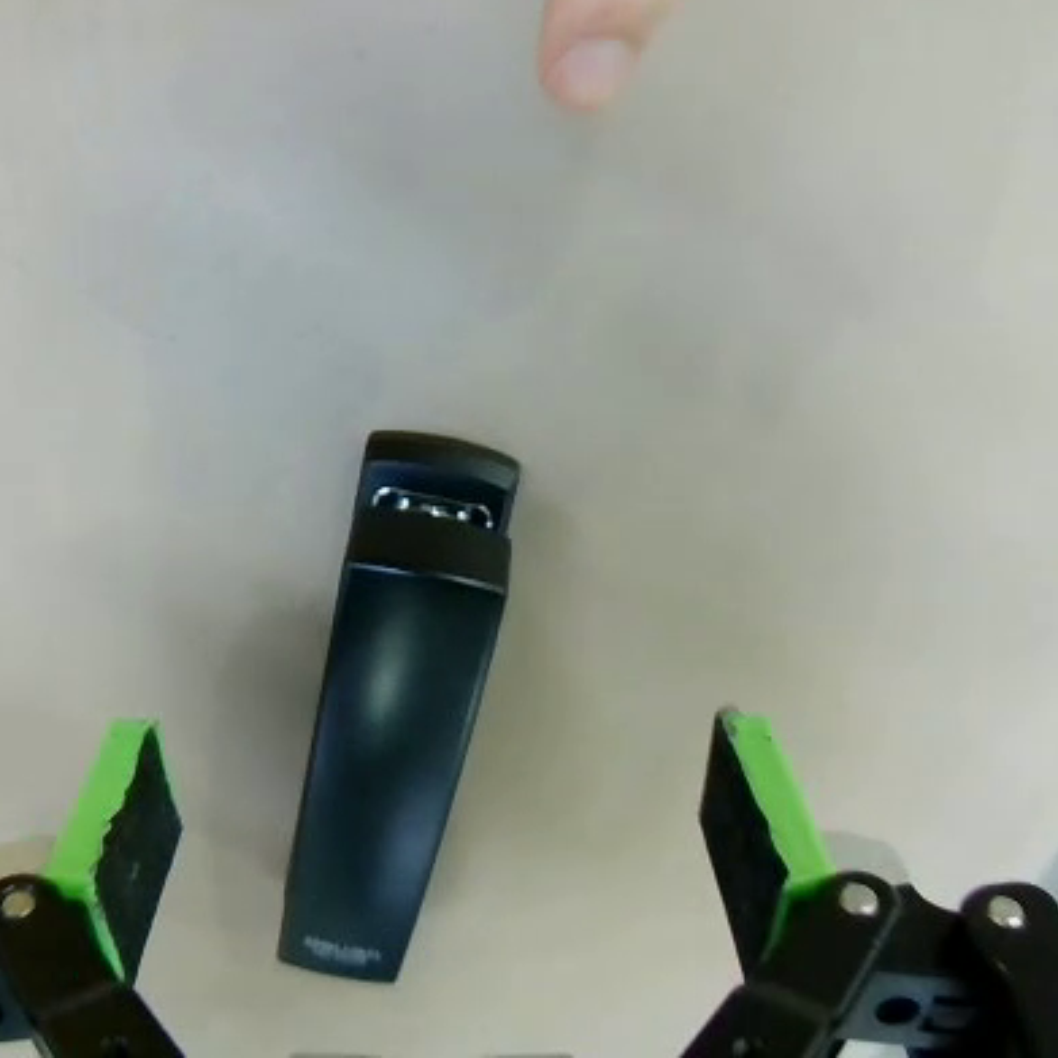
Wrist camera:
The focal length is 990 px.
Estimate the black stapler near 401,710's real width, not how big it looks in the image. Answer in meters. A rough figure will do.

0.03 meters

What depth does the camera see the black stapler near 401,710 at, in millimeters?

163 millimeters

